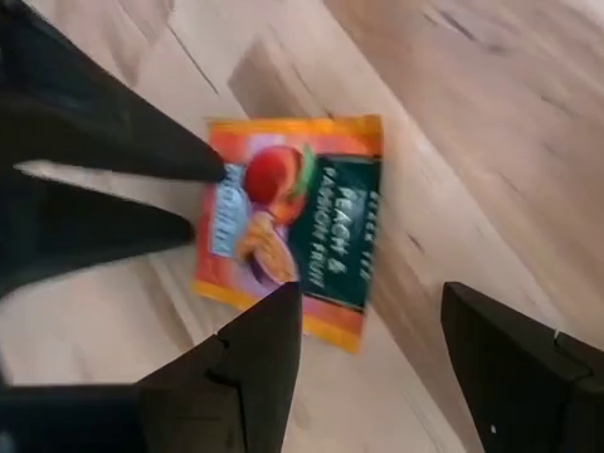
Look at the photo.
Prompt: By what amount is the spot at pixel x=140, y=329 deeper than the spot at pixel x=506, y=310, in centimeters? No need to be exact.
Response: 12 centimeters

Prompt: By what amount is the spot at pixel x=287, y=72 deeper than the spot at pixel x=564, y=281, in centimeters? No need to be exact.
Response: 4 centimeters

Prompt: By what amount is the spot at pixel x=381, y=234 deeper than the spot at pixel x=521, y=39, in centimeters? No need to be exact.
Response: 3 centimeters

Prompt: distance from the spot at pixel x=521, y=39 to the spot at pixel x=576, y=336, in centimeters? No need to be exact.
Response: 7 centimeters

